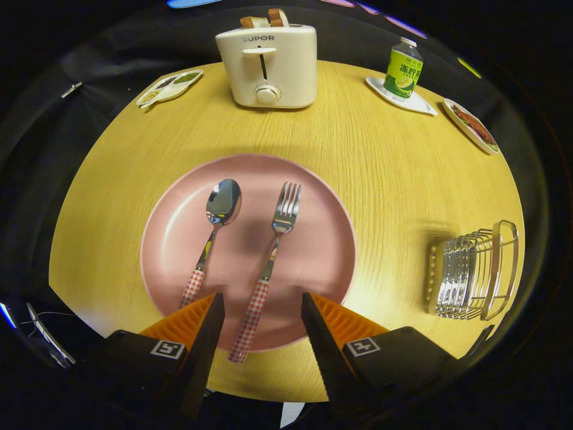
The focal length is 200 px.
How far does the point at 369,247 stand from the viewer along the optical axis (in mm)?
181

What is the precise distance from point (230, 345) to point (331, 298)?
0.099 meters

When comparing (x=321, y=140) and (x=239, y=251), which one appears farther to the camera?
(x=321, y=140)

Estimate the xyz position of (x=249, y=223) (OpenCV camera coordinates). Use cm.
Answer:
(-3.5, 0.9, 18.7)

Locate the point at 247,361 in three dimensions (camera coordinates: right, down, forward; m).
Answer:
(-0.034, 0.169, 0.141)

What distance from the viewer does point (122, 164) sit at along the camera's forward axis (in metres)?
0.231

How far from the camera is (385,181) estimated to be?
20.7 centimetres

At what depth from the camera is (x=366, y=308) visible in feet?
0.520

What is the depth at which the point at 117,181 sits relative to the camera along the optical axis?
0.717ft

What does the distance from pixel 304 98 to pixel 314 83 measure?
34 millimetres

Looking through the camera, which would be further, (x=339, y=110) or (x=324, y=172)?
(x=339, y=110)

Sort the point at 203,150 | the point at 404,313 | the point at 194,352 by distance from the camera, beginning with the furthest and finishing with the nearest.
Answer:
the point at 203,150 → the point at 404,313 → the point at 194,352

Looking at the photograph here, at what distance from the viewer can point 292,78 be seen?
0.630 feet

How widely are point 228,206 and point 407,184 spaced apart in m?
0.211

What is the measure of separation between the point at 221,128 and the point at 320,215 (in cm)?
19.9

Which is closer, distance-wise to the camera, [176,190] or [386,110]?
[176,190]

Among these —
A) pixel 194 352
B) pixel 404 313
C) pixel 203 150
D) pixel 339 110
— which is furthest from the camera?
pixel 339 110

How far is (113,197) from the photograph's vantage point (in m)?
0.208

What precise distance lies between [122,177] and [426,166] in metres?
0.454

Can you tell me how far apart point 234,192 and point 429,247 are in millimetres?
227

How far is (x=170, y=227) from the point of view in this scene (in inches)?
7.07

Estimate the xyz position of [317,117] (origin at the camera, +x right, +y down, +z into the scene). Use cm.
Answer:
(4.9, -16.1, 25.0)

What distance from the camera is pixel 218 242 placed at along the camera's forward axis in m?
0.181
